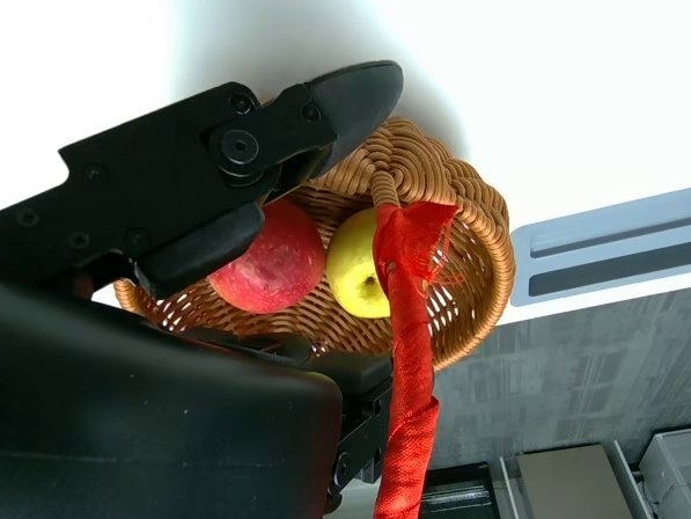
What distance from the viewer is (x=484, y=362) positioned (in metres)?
1.60

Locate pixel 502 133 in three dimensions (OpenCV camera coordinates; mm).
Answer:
(92, -74, 269)

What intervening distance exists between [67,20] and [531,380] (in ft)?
6.03

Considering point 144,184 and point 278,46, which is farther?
point 278,46

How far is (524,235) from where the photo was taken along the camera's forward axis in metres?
0.34

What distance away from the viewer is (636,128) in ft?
0.89

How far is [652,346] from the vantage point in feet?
5.25

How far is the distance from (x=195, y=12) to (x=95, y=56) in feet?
0.18

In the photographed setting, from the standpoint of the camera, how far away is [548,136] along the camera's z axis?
0.893 ft

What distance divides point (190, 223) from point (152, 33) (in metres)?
0.18

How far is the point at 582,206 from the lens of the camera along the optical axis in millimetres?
318

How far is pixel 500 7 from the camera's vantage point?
216mm

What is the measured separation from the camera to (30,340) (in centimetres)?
5.4

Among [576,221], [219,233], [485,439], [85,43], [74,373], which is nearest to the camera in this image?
[74,373]

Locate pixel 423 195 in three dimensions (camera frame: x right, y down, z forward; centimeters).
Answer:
(3.6, -3.0, 21.6)

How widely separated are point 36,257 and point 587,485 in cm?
262.9

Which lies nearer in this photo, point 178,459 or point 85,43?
point 178,459
